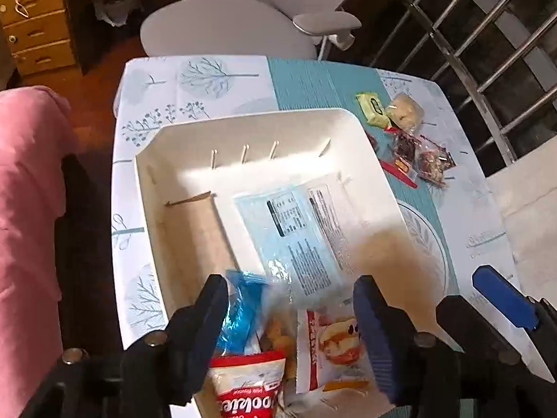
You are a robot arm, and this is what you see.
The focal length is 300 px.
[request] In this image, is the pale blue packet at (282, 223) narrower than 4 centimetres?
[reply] nope
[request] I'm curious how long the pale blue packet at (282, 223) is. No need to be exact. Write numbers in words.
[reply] thirteen centimetres
